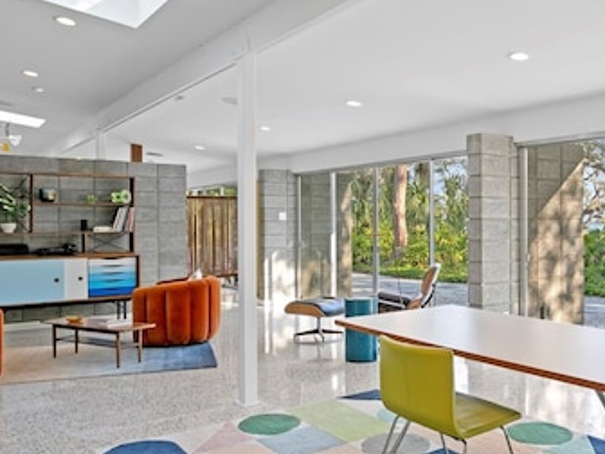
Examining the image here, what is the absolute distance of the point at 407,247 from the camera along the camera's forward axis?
802cm

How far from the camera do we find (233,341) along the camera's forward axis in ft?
21.1

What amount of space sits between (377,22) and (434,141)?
3.51 metres

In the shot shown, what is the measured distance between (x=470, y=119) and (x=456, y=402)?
4.46 meters

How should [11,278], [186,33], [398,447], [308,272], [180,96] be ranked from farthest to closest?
[308,272] → [11,278] → [180,96] → [186,33] → [398,447]

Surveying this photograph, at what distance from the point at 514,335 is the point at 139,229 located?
21.3 feet

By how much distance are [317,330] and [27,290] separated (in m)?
3.66

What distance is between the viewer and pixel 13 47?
5469 mm

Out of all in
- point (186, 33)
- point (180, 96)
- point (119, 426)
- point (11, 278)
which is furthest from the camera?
point (11, 278)

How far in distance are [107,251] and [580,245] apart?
5.96 metres

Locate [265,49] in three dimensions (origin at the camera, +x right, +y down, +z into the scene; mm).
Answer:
(-238, -1225, 4145)

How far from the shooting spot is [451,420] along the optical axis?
2230mm

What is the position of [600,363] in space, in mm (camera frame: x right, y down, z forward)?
(1188, 543, 2244)

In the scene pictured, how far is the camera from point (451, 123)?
263 inches

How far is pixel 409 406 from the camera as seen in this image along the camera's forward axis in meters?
2.41

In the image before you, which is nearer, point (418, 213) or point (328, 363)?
point (328, 363)

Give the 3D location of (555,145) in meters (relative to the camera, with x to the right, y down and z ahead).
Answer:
(2.62, -0.85, 5.84)

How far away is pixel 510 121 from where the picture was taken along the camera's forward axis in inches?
237

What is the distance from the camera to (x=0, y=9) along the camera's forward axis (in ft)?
15.1

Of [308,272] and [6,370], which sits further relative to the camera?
[308,272]

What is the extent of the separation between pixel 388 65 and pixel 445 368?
3.01 meters

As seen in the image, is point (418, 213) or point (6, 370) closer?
point (6, 370)

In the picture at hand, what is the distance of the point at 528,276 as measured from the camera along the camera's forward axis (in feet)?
20.1
